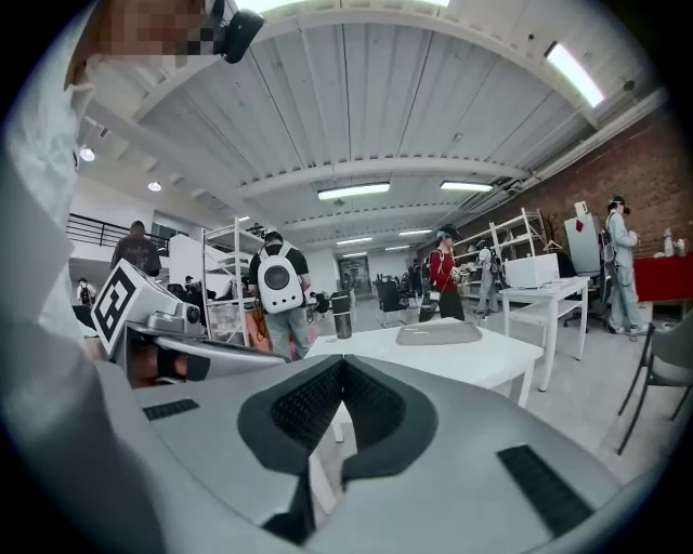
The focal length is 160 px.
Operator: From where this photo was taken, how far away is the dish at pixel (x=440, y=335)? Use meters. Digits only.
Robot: 0.65
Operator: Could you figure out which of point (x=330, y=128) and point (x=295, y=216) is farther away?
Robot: point (x=295, y=216)
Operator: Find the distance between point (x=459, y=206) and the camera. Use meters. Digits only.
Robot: 3.96
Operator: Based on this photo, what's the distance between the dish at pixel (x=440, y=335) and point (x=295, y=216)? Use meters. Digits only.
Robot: 4.24
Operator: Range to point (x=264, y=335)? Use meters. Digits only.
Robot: 1.72
